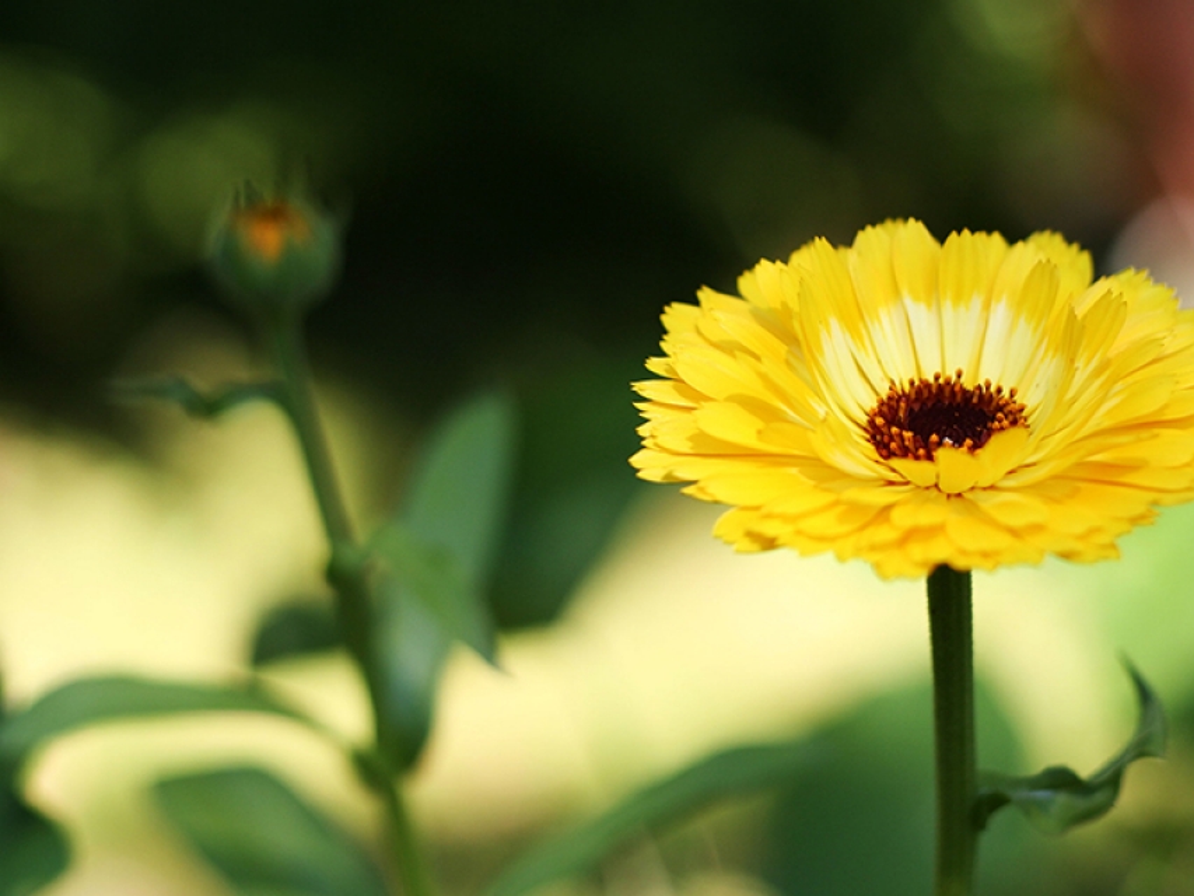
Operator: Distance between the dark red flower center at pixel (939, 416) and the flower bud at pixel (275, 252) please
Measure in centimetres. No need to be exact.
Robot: 9 cm
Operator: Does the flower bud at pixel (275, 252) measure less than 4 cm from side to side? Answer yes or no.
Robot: yes
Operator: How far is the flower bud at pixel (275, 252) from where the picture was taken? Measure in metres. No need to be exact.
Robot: 0.24 m
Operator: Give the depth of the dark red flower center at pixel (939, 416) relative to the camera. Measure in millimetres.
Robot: 195 mm
